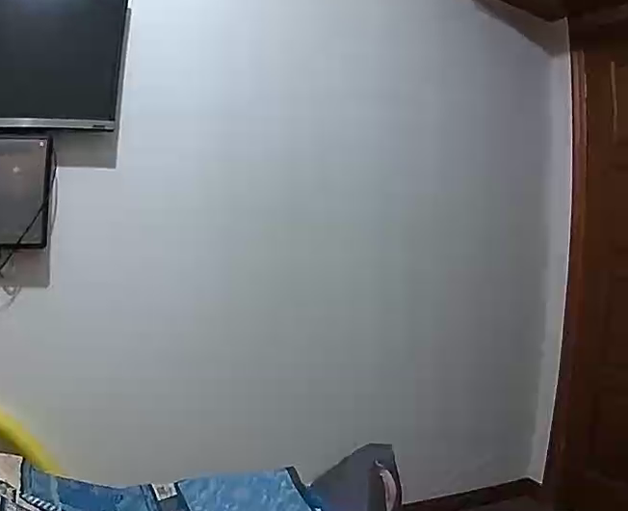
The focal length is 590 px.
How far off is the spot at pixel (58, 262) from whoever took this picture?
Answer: around 1.47 m
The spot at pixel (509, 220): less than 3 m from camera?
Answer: yes
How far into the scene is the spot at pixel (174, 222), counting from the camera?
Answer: around 1.62 m
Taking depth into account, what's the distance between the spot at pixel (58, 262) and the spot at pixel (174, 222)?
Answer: around 0.34 m
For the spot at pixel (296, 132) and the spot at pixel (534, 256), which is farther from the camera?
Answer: the spot at pixel (534, 256)
